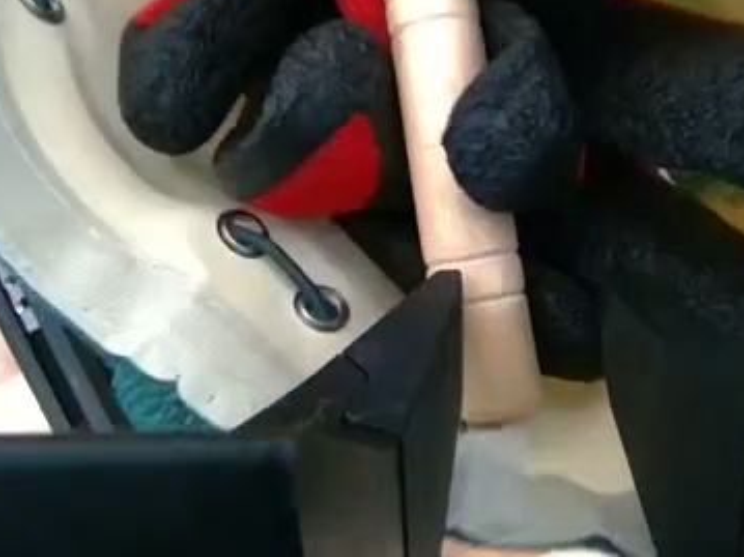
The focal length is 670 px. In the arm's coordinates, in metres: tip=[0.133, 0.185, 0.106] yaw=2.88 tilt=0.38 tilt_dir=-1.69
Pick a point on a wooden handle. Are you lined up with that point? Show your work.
Wooden handle: pixel (471, 245)
Going straight down, the gripper lands at: (535, 307)
Gap right in the picture ≈ -0.010 m
Gap up in the picture ≈ 0.011 m
Picture right, in the arm's axes = (cos(yaw), sin(yaw)) = (cos(2.88), sin(2.88)) = (-0.966, 0.259)
Picture up, in the arm's axes = (-sin(yaw), cos(yaw)) = (-0.259, -0.966)
Move = gap right × picture right + gap up × picture up = -0.010 × (-0.966, 0.259) + 0.011 × (-0.259, -0.966) = (0.007, -0.013) m
Target = tip + move = (0.133, 0.185) + (0.007, -0.013) = (0.140, 0.172) m
Distance to move = √(0.007² + (-0.013)²) = 0.015 m
Lined up (within 0.02 m)? 0.015 < 0.02, so yes
